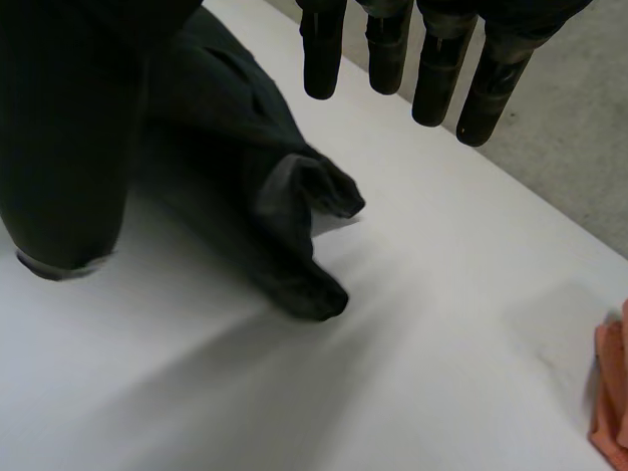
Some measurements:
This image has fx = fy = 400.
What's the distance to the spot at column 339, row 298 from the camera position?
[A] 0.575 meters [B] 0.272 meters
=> B
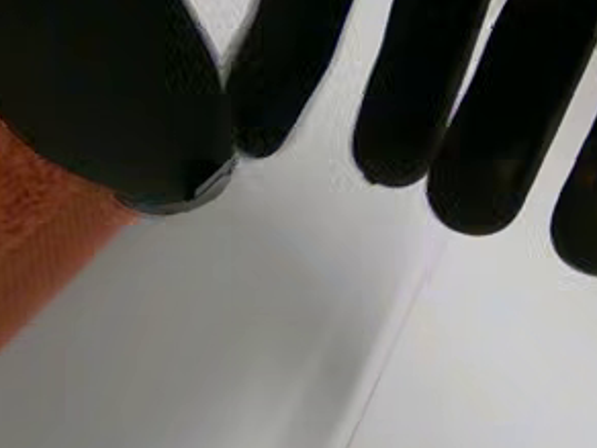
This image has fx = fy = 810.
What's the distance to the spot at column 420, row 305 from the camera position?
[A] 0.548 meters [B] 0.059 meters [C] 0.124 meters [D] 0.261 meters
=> D
